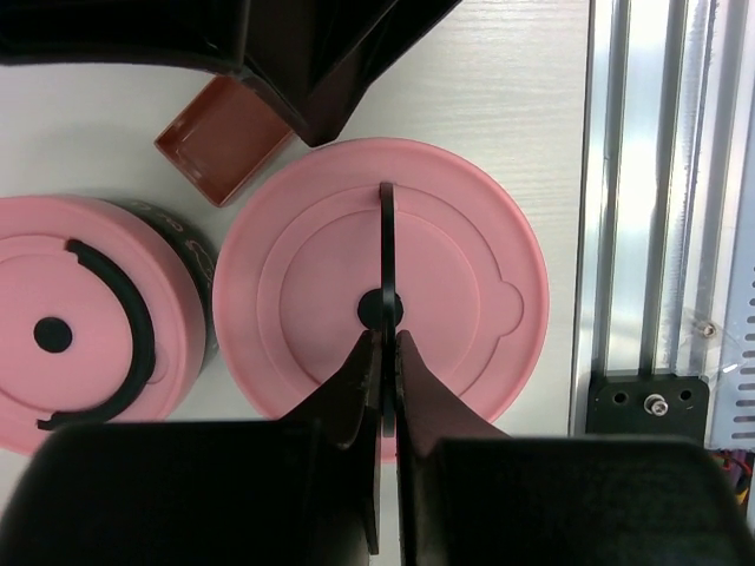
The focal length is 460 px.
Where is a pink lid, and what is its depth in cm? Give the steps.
Position in the image: (300, 256)
Opposite edges: (216, 276), (546, 281)
Size in pixels = sqrt((546 - 216)**2 + (281 - 276)**2) = 330 px
Physical size ~ 11.7 cm
Distance from the camera = focal length * physical size / size in pixels = 460 * 11.7 / 330 = 16.3 cm
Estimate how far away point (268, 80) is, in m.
0.104
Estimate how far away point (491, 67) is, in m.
0.248
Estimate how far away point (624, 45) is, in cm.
24.7
